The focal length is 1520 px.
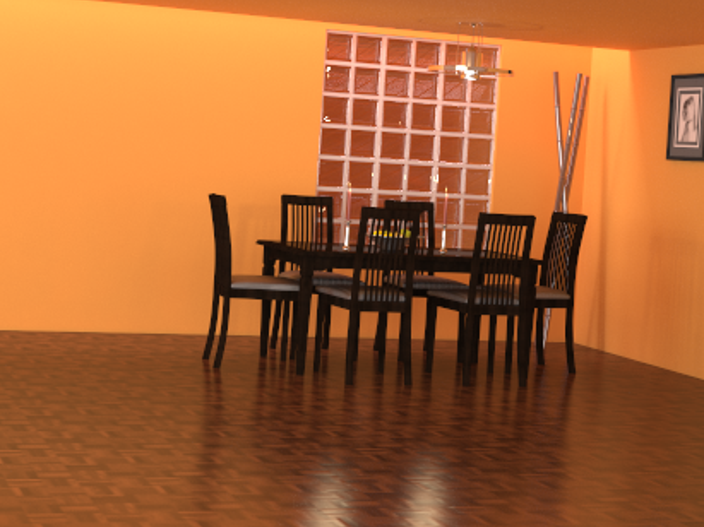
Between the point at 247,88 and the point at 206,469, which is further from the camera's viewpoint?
the point at 247,88

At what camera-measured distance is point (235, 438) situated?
17.7 ft

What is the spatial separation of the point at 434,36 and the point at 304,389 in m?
2.78

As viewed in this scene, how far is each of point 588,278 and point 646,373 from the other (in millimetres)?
1161

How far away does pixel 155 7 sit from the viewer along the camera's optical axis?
316 inches

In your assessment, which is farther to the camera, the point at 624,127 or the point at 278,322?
the point at 624,127

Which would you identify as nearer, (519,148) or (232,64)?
(232,64)

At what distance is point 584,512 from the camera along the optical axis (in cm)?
462

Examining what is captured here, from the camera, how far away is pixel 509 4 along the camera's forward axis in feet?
21.2

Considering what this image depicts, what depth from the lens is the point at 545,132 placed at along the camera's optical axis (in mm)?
8895

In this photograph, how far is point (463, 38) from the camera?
28.4 ft

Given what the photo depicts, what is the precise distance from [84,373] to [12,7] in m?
2.21

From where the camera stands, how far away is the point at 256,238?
8.33 metres

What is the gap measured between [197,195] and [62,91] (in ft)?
3.02

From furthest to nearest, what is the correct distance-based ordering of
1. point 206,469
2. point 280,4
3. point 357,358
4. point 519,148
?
point 519,148 → point 357,358 → point 280,4 → point 206,469

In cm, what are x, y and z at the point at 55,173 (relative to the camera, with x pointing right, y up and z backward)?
(-155, 47, -792)

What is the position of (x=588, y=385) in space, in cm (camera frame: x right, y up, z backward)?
(112, -58, -731)

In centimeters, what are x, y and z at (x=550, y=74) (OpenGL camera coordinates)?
(116, 111, -887)

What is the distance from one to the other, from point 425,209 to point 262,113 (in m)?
1.04

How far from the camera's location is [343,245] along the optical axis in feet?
24.7

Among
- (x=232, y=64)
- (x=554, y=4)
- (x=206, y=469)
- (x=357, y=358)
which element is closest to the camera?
(x=206, y=469)

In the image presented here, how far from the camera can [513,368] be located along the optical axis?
305 inches

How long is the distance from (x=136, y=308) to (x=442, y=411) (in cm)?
243
